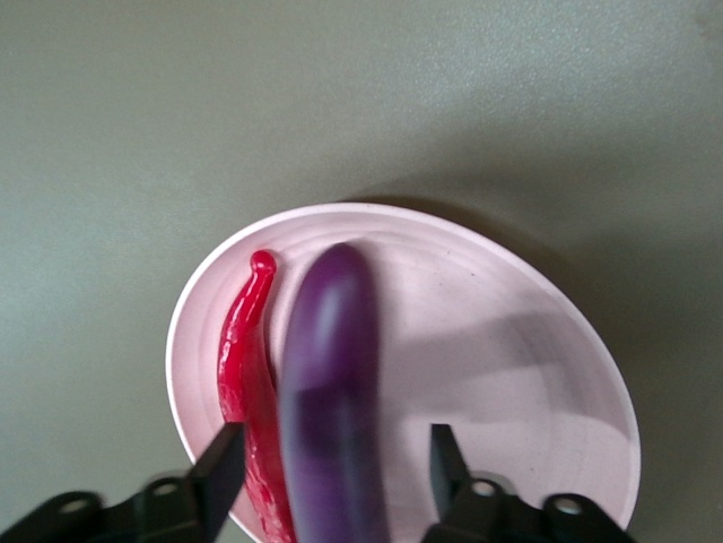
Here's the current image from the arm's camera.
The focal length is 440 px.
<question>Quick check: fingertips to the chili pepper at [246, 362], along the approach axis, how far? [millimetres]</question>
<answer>29 millimetres</answer>
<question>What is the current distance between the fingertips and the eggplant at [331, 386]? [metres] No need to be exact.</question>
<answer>0.02 metres</answer>
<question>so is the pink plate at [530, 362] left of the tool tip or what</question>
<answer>nope</answer>
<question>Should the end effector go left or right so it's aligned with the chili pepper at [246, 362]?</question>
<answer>left</answer>
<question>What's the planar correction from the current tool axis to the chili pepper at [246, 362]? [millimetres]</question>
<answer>41 millimetres to the left, then 22 millimetres up</answer>
